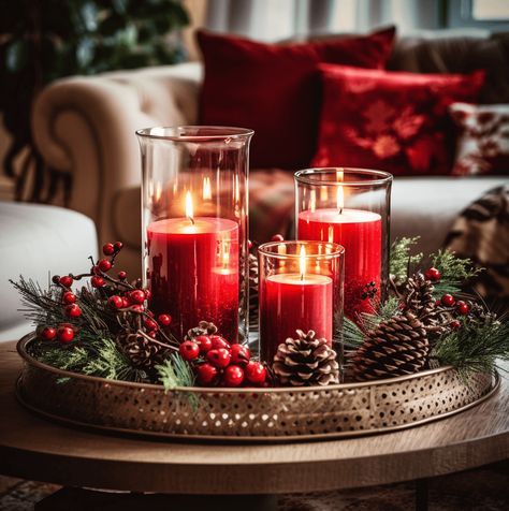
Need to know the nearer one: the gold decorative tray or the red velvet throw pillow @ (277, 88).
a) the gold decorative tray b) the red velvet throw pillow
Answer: a
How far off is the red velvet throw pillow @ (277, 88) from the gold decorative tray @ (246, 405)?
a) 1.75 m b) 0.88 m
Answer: a
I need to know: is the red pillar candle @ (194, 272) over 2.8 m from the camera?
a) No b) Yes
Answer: a
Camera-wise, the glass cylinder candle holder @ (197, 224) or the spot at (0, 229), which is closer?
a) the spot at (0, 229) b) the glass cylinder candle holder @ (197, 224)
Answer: b
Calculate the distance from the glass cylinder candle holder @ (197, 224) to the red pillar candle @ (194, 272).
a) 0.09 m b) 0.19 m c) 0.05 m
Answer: c
